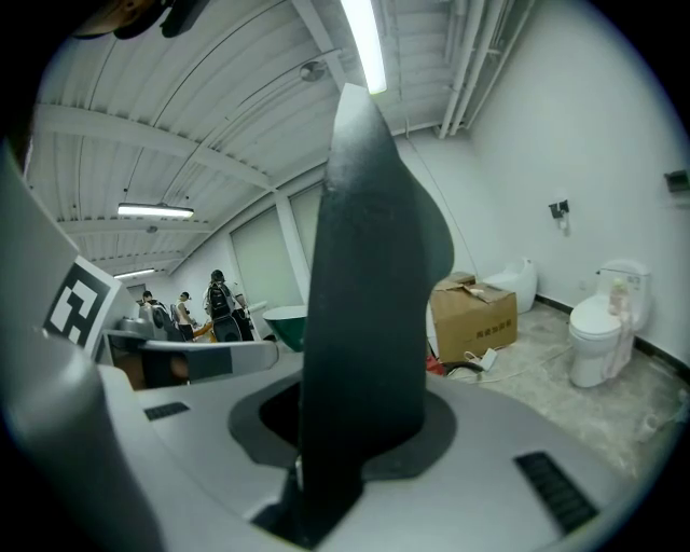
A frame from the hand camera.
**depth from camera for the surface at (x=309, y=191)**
8.4 ft

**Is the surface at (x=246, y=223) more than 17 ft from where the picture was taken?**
No

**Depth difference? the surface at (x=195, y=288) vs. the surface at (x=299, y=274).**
2.9 ft

